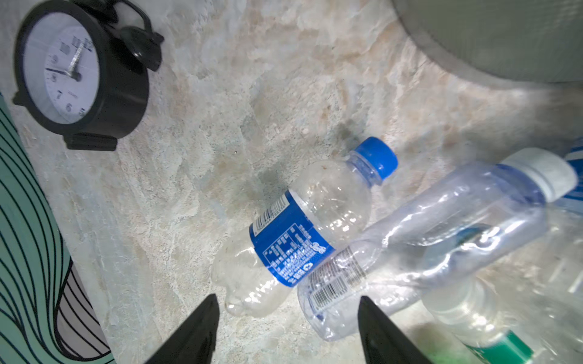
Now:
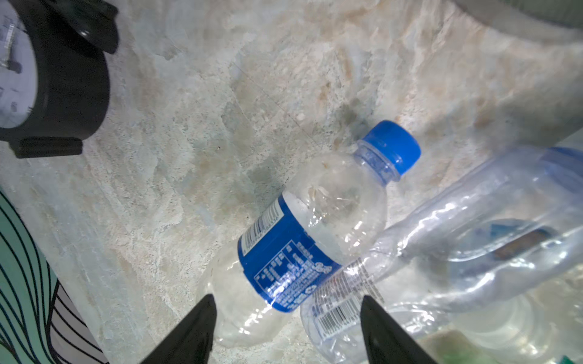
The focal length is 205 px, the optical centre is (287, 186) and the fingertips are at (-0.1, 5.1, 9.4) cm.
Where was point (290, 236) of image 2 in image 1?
[294, 220]
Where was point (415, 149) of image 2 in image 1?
[394, 160]
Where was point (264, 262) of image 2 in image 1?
[271, 241]
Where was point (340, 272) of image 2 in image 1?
[332, 258]
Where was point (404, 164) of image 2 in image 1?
[385, 171]
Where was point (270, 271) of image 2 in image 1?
[276, 248]
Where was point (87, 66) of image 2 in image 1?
[135, 79]
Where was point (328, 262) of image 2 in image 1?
[323, 243]
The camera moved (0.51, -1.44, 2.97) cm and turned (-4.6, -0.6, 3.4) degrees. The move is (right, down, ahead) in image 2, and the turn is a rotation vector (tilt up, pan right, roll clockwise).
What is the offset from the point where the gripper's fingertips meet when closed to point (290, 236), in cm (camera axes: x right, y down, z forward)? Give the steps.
Match in image 1: (294, 220)
Lens distortion: small
With the camera's turn undone = (294, 220) rotated by (4.6, 0.6, -3.4) degrees = (298, 203)
Shift in y = 203 - 236 = -33 px
Pixels from centre = 203 - 186 = 17 px
Depth = (focal length * move down - pixels from centre * move ahead) / shift = (205 * (-1.44) - 17 * 2.97) / (-33) = (-295.2 - 50.49) / (-33) = -345.69 / (-33) = 10.5 cm
Right of the camera: about 0.2 cm
Down from the camera: about 2.4 cm
Offset = (right, down, depth) - fingertips = (0.2, 2.4, 10.5) - (-0.1, 5.1, 9.4) = (0.3, -2.7, 1.1) cm
Between the fingers? no
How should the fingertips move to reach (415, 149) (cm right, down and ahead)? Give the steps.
Match in image 1: (394, 160)
Lens distortion: small
With the camera's turn undone = (394, 160) rotated by (4.6, 0.6, -3.4) degrees = (396, 136)
Shift in x = 396 - 415 = -19 px
Pixels from centre = 396 - 287 = 109 px
Depth = (focal length * move right - pixels from centre * move ahead) / shift = (205 * 0.51 - 109 * 2.97) / (-19) = (104.55 - 323.73) / (-19) = -219.18 / (-19) = 11.5 cm
Right of the camera = (x - centre x) * depth / focal length = (415 - 287) * 11.5 / 205 = 7.2 cm
Down from the camera = (y - centre y) * depth / focal length = (149 - 186) * 11.5 / 205 = -2.1 cm
Offset = (right, down, depth) - fingertips = (7.2, -2.1, 11.5) - (-0.1, 5.1, 9.4) = (7.3, -7.2, 2.1) cm
Between the fingers? no
